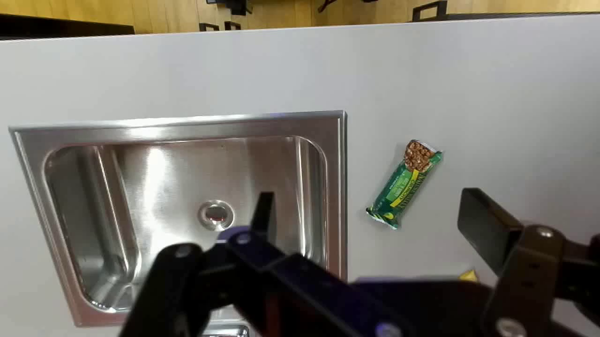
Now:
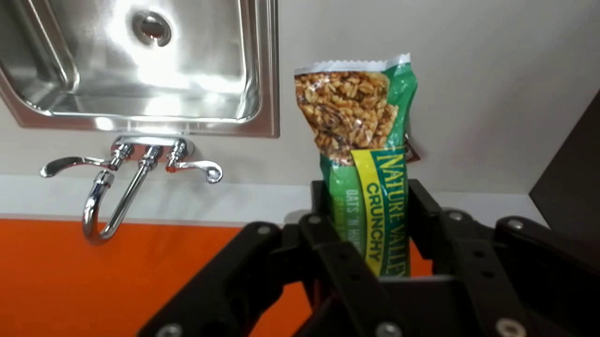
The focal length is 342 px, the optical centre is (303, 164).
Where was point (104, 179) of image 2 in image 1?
out of view
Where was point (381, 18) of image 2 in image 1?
[440, 193]
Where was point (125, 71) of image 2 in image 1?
hidden
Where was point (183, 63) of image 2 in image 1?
hidden
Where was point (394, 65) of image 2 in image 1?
moved
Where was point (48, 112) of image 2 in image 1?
[111, 309]
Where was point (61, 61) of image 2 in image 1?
[126, 251]
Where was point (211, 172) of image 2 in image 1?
out of view
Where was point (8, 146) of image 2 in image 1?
out of view
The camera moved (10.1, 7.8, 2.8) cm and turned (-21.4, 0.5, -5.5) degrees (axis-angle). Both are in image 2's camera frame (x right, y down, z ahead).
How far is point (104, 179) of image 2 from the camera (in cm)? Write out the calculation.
In image 1: out of view, so can't triangulate
Depth ≈ 48.3 cm
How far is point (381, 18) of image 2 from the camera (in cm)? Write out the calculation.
In image 1: (440, 193)
Lens distortion: small
Without the rotation = (440, 193) rotated by (21.4, -0.5, 5.5) degrees = (444, 76)
Disparity in x = 444 - 381 = 63 px
Pixels from centre = 444 - 303 = 141 px
Depth = (focal length × move right - pixels from centre × move ahead) / disparity = (342 × 10.1 - 141 × 2.8) / 63 = (3454.2 - 394.8) / 63 = 3059.4 / 63 = 48.6 cm
